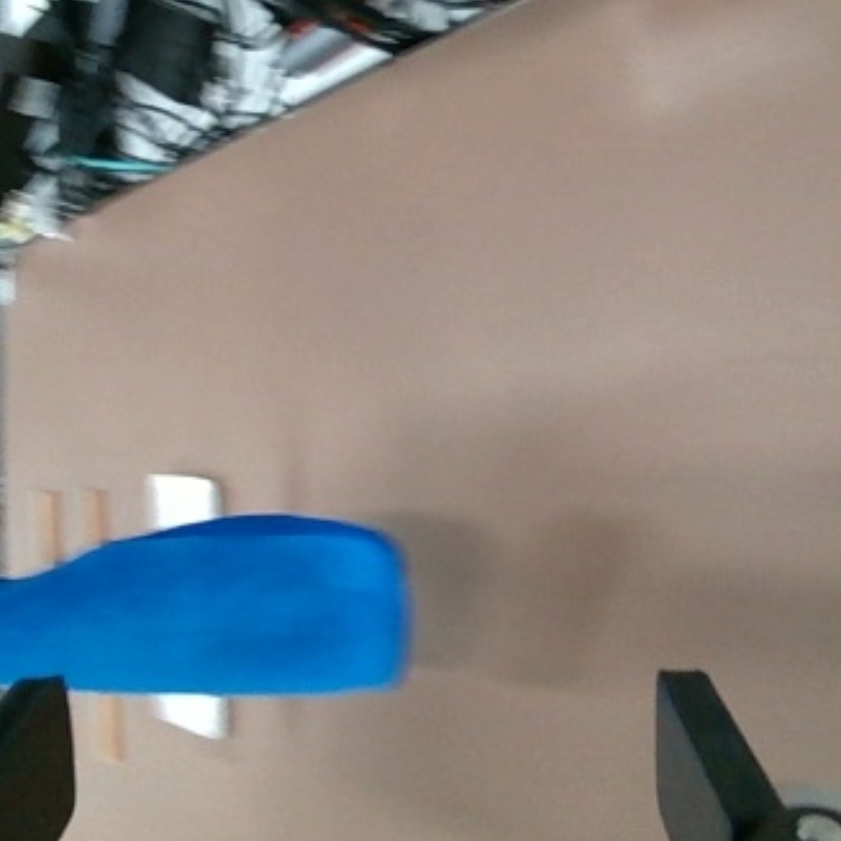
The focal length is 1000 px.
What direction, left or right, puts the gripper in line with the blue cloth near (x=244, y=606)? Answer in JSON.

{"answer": "left"}

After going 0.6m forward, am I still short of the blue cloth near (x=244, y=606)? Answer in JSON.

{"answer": false}

